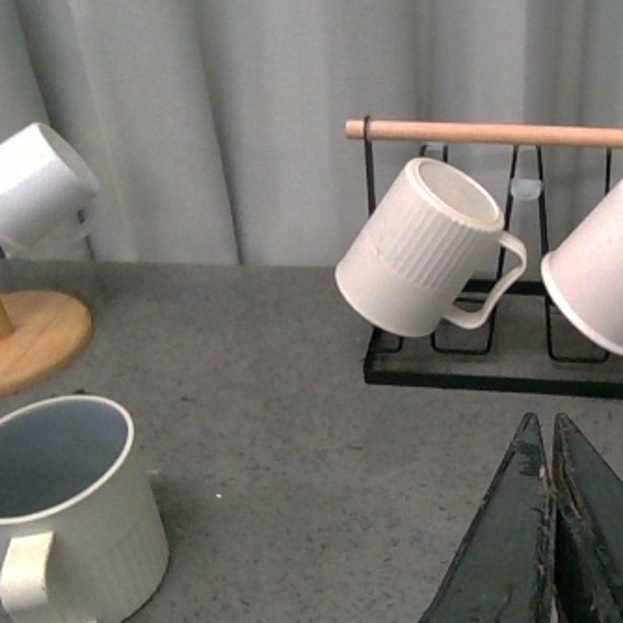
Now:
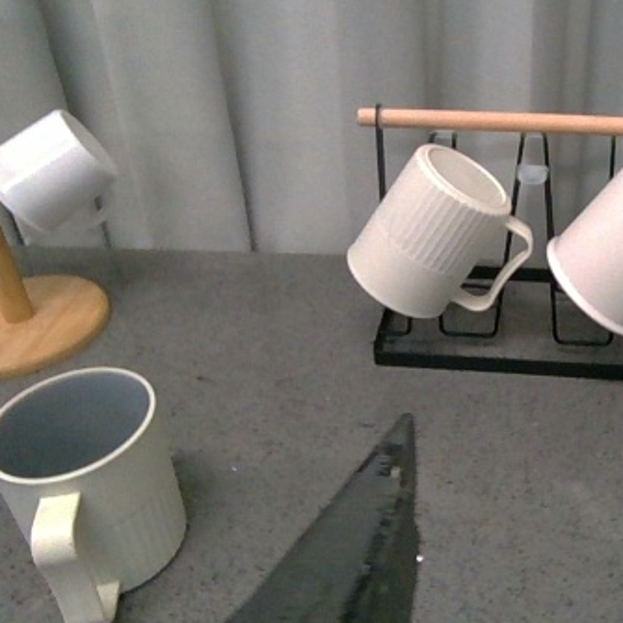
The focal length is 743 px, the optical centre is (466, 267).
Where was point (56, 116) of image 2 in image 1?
[34, 129]
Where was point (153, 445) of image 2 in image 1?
[131, 477]
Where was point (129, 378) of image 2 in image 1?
[106, 406]
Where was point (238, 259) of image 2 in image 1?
[225, 273]
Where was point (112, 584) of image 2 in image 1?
out of view
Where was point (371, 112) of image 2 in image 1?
[359, 124]
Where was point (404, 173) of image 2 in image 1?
[393, 189]
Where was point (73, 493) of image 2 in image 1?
[46, 532]
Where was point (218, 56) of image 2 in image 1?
[203, 65]
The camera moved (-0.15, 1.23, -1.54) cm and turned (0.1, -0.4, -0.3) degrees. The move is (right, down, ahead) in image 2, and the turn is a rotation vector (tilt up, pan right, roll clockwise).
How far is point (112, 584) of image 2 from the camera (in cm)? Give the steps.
Same point in image 1: out of view, so can't triangulate
Depth ≈ 37.9 cm
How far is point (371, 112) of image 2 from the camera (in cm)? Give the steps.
Same point in image 1: (359, 124)
Lens distortion: small
With the camera's turn undone = (359, 124) rotated by (-0.1, 0.4, 0.3) degrees = (365, 125)
Parallax in y = 125 − 112 = 13 px
Pixels from centre = 125 − 267 = -142 px
Depth = (focal length × move down − pixels from centre × move ahead) / parallax = (743 × 1.23 − (-142) × (-1.54)) / 13 = (913.89 − 218.68) / 13 = 695.21 / 13 = 53.5 cm
